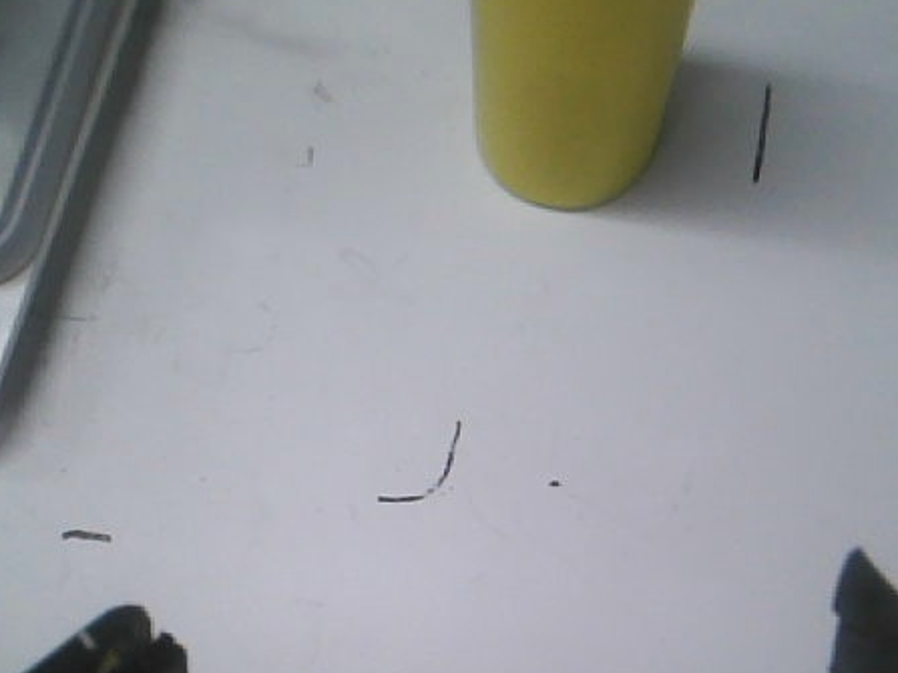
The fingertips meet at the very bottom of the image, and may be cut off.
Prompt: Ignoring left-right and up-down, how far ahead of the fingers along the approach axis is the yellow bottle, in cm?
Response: 15.4

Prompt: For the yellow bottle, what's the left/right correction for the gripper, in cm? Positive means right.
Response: +1.9

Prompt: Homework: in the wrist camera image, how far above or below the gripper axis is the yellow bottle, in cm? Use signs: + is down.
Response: -7.2

